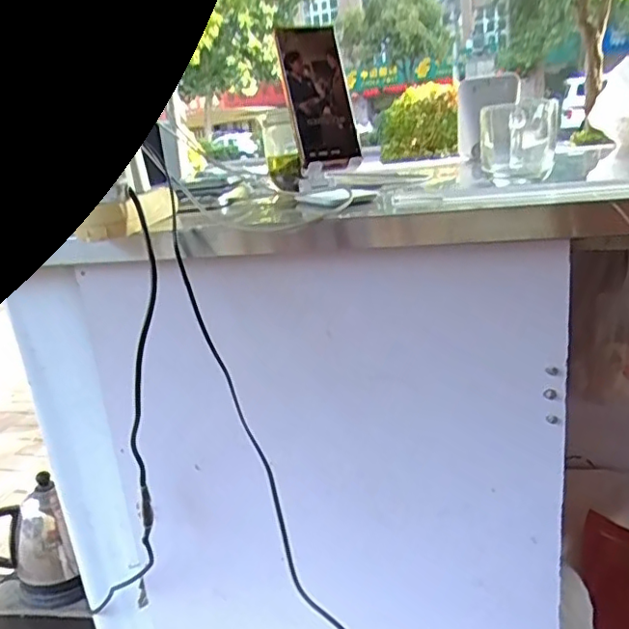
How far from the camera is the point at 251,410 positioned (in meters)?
0.631

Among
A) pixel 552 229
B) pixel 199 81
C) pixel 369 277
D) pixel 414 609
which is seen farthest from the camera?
pixel 199 81

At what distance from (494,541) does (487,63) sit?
0.921 meters

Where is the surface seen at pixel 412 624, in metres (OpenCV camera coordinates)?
(0.114, 0.362, 0.679)

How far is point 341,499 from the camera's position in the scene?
645 mm

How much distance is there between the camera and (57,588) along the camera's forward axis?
904mm

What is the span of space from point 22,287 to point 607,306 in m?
0.922

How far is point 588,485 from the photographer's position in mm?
1144

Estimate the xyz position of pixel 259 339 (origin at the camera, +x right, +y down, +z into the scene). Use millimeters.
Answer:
(-57, 26, 603)

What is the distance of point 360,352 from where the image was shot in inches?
23.07

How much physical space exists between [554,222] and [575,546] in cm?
77.2

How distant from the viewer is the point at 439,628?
26.59 inches

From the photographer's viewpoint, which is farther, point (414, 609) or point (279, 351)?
point (414, 609)

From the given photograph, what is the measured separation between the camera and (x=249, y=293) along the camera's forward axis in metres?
0.582

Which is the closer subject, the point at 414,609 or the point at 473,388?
the point at 473,388

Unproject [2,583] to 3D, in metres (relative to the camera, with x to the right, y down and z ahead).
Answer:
(-0.497, 0.428, 0.927)

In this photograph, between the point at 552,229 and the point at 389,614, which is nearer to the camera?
the point at 552,229

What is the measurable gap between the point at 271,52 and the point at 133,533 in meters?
0.611

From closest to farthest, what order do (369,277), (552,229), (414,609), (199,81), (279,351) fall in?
(552,229)
(369,277)
(279,351)
(414,609)
(199,81)

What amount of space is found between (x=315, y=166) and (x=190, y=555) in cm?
49.1

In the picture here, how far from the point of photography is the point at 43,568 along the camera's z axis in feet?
3.002

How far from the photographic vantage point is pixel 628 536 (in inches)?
41.85

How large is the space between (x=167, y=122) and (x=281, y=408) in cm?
45.6
